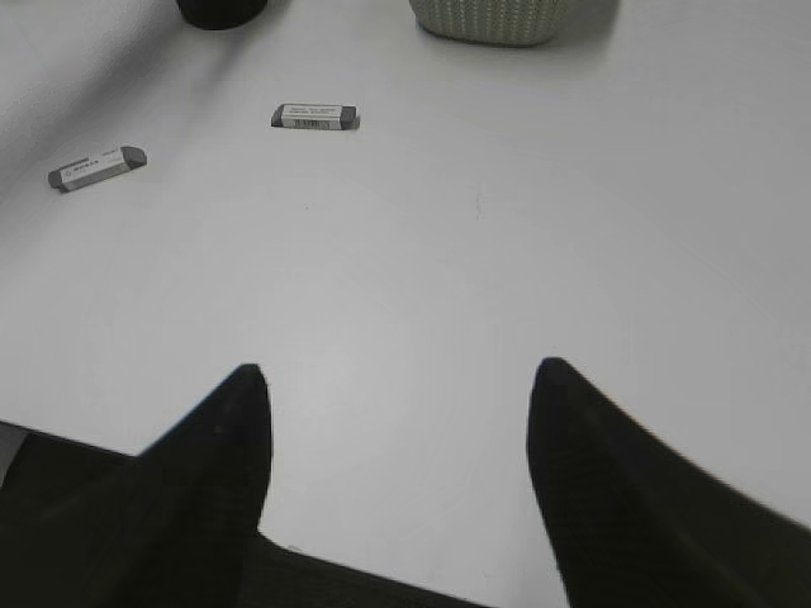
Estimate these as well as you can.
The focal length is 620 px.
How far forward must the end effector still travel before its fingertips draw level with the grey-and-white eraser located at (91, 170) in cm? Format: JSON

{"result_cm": 33.8}

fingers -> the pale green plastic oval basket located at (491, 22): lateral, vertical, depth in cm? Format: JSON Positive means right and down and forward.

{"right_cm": 7.5, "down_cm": -5.6, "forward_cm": 40.8}

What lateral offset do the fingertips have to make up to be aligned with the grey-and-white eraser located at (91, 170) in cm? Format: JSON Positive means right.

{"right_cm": -21.1}

